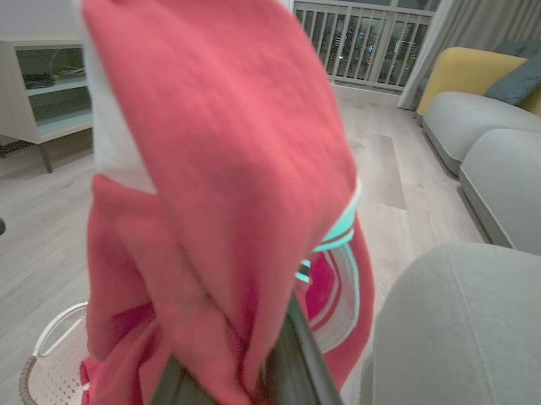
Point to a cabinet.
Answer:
(26, 84)

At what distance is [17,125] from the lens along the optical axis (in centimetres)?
103.9

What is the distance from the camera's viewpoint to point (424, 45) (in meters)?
3.492

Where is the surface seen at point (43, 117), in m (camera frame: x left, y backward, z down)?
(1.114, -1.270, -0.421)

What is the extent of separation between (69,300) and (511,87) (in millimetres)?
2987

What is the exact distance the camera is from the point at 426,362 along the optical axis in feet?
1.197

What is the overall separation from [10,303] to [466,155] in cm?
205.9

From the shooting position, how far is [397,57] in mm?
3879

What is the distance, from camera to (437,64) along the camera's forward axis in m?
2.740

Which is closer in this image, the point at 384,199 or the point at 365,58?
the point at 384,199

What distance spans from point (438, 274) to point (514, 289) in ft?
0.299

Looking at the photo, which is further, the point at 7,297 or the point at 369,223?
the point at 369,223

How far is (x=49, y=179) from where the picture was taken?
3.796 feet

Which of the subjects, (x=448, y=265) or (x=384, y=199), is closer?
(x=448, y=265)

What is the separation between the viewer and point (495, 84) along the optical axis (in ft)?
7.983

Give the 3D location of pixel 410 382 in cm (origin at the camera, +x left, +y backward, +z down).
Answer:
(-18.1, -37.7, 23.5)

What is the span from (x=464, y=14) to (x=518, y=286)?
4015mm

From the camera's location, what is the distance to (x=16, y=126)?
104.5 cm
